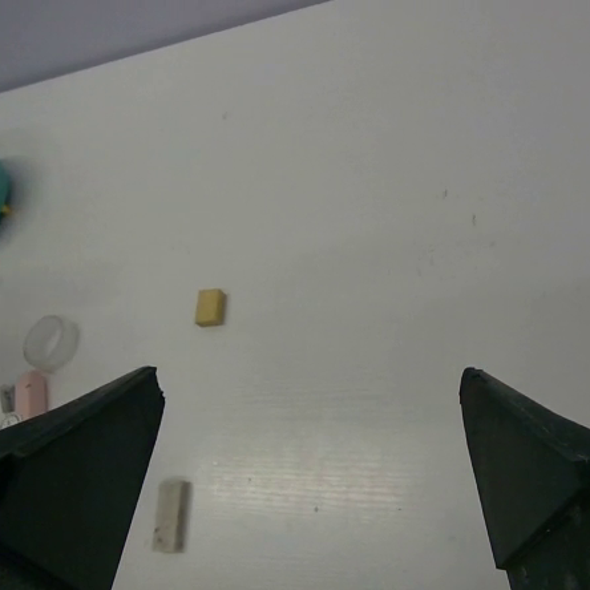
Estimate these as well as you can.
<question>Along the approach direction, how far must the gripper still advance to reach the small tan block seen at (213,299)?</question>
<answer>Approximately 23.4 cm</answer>
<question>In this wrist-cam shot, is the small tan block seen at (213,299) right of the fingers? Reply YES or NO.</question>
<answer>NO</answer>
